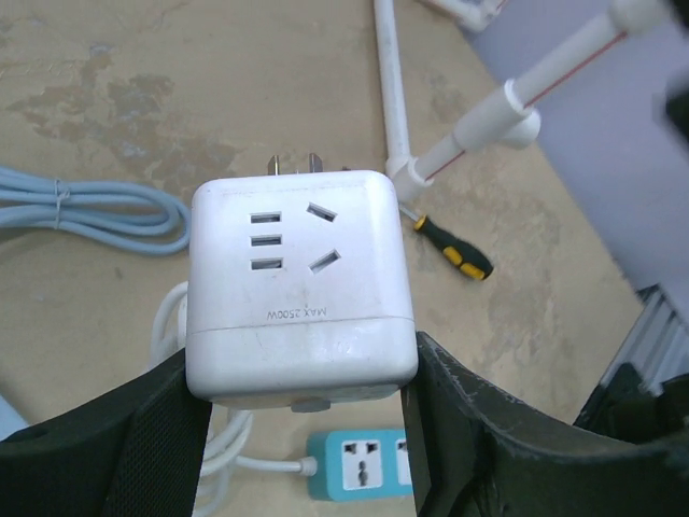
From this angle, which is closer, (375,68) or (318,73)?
(318,73)

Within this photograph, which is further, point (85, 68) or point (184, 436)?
point (85, 68)

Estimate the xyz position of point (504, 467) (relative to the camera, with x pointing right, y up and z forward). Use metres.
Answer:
(0.025, -0.033, 0.072)

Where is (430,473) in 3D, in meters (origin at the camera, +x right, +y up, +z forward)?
(0.021, -0.054, 0.116)

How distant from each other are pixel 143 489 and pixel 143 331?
10.52 inches

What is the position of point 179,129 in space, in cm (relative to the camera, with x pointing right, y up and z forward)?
(-14.6, 11.3, 40.7)

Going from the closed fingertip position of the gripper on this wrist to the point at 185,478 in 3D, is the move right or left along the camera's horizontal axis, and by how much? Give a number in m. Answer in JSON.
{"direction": "left", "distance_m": 0.030}

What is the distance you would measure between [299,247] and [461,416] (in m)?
0.054

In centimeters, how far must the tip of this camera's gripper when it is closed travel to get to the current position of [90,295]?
24.2

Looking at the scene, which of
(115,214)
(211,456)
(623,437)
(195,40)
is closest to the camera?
(211,456)

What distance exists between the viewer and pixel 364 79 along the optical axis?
0.565m

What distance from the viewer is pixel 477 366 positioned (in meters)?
0.483

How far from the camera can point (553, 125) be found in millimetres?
738

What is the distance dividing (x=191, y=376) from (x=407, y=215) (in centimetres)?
42.6

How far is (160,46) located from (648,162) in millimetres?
661

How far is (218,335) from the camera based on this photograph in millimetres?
107

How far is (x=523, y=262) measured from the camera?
0.591m

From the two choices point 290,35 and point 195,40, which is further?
point 290,35

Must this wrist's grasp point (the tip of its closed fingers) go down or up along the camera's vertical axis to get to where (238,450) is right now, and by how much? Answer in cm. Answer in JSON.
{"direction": "down", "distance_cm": 11.1}

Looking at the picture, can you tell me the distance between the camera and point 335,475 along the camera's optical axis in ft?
1.091

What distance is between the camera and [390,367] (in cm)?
10.7

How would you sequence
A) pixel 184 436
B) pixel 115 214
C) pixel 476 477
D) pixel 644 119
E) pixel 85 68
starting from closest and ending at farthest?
pixel 476 477 → pixel 184 436 → pixel 115 214 → pixel 85 68 → pixel 644 119

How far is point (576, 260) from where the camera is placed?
2.150 feet

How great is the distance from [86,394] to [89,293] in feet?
0.227

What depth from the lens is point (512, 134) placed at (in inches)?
15.59

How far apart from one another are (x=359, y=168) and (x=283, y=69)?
0.442 ft

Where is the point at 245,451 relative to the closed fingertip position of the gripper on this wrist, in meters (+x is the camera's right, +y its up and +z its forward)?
(-0.063, -0.116, 0.187)
